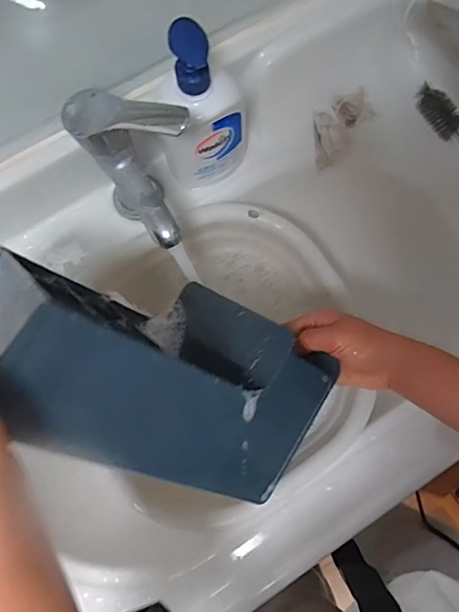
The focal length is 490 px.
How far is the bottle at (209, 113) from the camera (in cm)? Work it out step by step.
Endpoints: (188, 17), (206, 185)
Physical span ≈ 16.8 cm
Span in the image = √((206 − 188)² + (185 − 17)²) = 169 px
Distance = focal length × physical span / span in the image = 490 × 16.8 / 169 = 48.7 cm
